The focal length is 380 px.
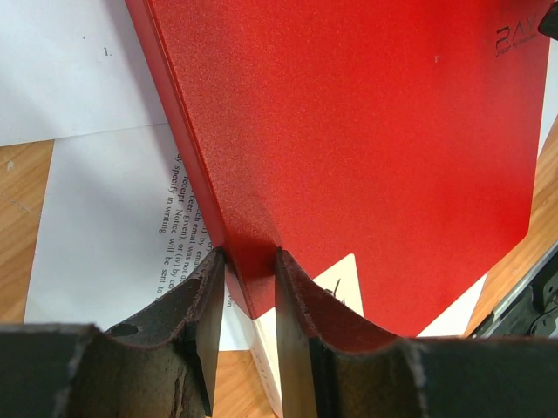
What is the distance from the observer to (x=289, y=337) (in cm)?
9.6

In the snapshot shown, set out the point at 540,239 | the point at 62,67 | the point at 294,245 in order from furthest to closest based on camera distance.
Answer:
the point at 540,239 > the point at 294,245 > the point at 62,67

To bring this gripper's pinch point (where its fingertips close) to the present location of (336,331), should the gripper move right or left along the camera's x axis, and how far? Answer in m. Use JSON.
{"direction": "right", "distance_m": 0.023}

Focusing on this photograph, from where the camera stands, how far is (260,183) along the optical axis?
0.450ft

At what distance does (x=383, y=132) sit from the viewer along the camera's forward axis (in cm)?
16.9

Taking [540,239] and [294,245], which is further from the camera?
[540,239]

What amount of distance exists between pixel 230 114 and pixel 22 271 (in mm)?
87

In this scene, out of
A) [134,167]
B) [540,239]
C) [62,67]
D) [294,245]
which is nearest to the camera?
[62,67]

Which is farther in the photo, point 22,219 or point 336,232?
point 336,232

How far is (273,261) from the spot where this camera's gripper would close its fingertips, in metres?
0.010

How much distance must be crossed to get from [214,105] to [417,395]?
10.5cm

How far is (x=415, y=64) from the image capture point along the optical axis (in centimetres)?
16.9

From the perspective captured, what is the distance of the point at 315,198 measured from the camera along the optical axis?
0.507ft

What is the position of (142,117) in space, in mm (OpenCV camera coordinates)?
(-46, -31, 125)

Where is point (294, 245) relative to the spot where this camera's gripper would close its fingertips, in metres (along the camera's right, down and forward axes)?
(0.018, -0.004, 0.006)

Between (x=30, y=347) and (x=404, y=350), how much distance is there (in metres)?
0.034

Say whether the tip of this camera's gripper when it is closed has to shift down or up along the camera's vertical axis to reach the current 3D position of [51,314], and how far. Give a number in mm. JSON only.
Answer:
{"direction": "down", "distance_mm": 19}

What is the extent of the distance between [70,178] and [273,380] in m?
0.126

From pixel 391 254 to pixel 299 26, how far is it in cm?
11.9

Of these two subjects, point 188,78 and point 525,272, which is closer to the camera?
point 188,78

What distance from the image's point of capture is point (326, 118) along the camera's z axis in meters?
0.148

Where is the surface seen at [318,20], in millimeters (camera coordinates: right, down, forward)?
(14, -67, 135)

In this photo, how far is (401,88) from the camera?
0.168 meters

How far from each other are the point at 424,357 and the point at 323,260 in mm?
133

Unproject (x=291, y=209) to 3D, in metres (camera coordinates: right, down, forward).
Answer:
(0.005, 0.000, 0.149)

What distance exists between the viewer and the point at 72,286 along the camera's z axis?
0.130 m

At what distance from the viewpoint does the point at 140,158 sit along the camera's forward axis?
0.129 metres
